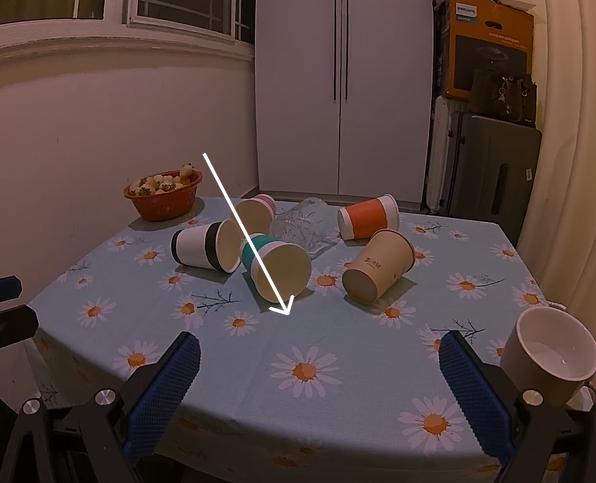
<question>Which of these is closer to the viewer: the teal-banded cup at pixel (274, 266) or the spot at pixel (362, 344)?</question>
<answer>The spot at pixel (362, 344).</answer>
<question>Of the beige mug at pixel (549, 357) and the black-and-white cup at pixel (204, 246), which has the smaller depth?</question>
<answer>The beige mug.</answer>
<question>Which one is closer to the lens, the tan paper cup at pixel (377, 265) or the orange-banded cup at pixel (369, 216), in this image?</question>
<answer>The tan paper cup.</answer>
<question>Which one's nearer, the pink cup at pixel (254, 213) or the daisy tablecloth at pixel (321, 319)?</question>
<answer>The daisy tablecloth.</answer>
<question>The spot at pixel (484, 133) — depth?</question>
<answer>97.2 cm.</answer>
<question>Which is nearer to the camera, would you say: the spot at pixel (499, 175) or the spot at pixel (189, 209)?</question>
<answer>The spot at pixel (189, 209).</answer>
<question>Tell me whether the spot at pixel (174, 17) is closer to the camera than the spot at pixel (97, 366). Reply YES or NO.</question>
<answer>NO.</answer>
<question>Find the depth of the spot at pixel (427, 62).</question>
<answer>131.2 cm.</answer>
